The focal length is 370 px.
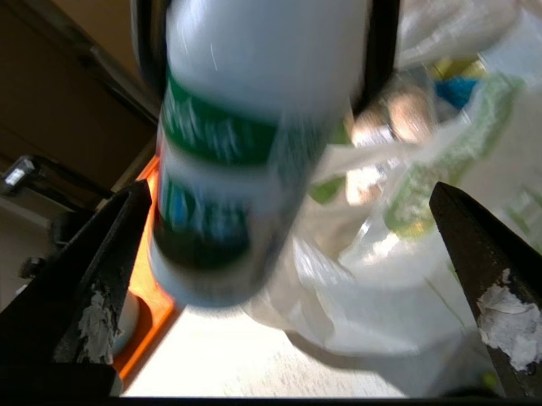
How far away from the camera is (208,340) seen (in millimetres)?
469

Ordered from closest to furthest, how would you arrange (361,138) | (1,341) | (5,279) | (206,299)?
(1,341) → (206,299) → (361,138) → (5,279)

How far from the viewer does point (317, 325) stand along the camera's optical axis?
25.3 centimetres

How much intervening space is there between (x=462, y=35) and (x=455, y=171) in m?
0.168

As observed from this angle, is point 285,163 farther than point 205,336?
No

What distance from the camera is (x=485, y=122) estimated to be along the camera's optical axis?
0.972 ft

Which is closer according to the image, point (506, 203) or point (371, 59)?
point (371, 59)

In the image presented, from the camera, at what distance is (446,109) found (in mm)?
395

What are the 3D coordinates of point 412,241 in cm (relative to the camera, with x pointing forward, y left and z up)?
(25.8, -9.9, -2.6)

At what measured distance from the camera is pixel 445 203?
11.3cm

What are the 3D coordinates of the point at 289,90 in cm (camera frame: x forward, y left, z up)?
(7.7, -0.4, 2.4)

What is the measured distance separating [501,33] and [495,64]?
26 mm

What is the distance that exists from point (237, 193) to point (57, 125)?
2501mm

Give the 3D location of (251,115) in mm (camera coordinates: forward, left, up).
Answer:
(79, 4, 19)

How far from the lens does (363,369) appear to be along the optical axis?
339 millimetres

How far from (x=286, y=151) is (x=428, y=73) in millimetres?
364

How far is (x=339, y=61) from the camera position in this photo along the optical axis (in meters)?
0.079

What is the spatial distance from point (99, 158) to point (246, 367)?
7.669 feet

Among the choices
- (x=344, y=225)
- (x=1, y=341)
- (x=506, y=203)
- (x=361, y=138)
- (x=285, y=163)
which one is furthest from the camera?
(x=361, y=138)

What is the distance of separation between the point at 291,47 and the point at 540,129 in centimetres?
25.4

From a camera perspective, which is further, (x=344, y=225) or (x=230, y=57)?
(x=344, y=225)

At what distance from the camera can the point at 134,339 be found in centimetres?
53.8

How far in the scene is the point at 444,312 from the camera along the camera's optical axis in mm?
226
